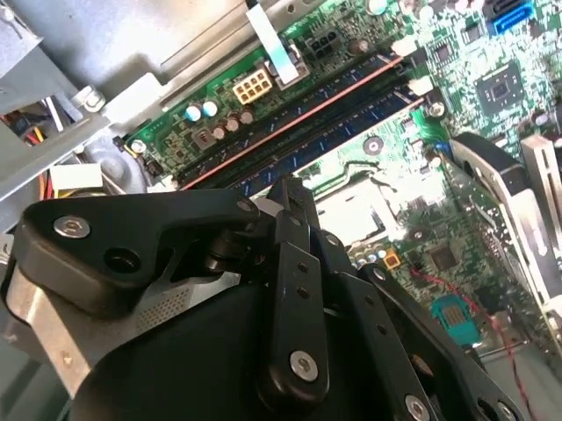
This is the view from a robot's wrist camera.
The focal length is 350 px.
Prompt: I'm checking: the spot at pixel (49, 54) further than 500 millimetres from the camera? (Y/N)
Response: N

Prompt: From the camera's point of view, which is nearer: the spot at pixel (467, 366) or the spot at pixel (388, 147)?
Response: the spot at pixel (467, 366)

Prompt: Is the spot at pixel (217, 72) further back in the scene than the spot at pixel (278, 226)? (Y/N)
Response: Y

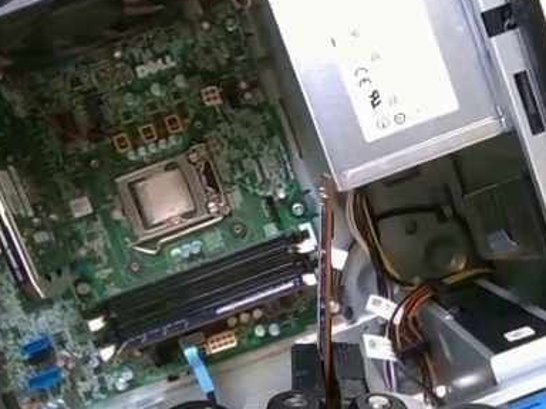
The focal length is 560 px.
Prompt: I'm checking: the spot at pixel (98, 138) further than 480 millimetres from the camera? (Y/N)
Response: N

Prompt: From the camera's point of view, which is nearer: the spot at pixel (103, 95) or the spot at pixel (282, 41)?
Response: the spot at pixel (282, 41)

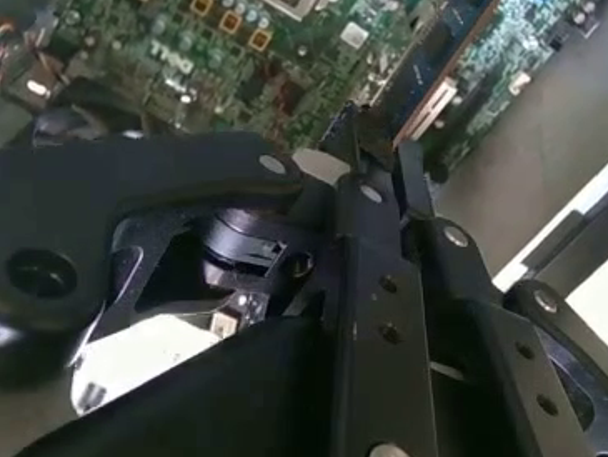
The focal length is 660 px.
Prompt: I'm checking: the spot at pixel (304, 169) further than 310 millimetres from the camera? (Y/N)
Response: N

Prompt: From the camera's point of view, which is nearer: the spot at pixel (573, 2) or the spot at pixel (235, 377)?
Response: the spot at pixel (235, 377)

